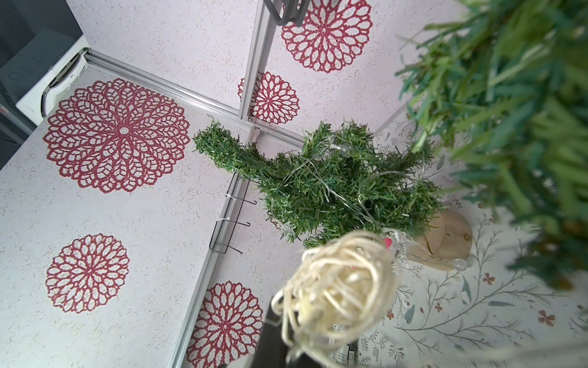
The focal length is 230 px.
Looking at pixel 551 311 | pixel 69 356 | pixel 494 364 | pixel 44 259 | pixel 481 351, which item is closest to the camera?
pixel 551 311

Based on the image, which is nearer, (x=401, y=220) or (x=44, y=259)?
(x=401, y=220)

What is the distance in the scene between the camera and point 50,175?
1.908 ft

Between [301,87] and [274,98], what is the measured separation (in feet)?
0.338

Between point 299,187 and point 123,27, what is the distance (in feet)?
2.327

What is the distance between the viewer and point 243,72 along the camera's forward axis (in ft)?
2.179

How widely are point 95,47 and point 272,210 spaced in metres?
0.830

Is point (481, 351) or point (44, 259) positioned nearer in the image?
point (481, 351)

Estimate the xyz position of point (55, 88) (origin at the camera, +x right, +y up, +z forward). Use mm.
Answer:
(-1995, 741, 1803)

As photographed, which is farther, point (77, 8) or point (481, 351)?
point (77, 8)

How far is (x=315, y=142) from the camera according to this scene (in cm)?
30.2

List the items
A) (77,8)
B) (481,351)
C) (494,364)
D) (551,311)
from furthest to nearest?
(77,8) > (481,351) > (494,364) > (551,311)

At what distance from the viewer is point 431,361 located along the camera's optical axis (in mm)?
349

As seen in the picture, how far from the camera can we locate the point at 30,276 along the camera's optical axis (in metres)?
0.506

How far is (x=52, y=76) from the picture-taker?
1.753m

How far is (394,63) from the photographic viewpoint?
0.563 meters

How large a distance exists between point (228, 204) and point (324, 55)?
1.561 ft

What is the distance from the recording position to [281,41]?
22.30 inches

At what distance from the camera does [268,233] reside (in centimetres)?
73.3

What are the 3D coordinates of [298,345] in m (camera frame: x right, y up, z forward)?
(0.001, -0.044, 0.068)

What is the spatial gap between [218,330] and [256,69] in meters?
0.665

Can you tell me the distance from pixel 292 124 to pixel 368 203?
59.9 cm

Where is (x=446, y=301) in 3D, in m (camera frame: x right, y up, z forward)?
(0.232, -0.165, 0.356)
